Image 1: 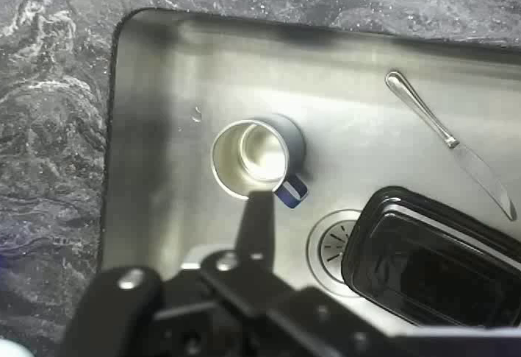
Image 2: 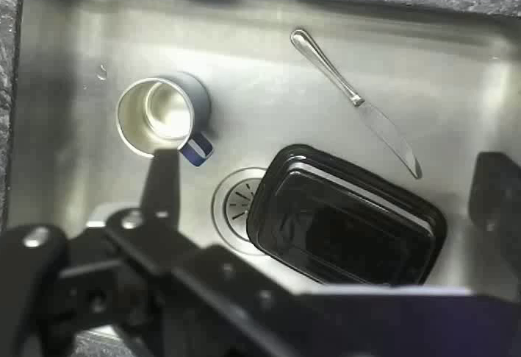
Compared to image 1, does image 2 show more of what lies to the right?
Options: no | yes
yes

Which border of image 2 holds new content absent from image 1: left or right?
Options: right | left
right

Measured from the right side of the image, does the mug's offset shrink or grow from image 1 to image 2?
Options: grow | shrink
grow

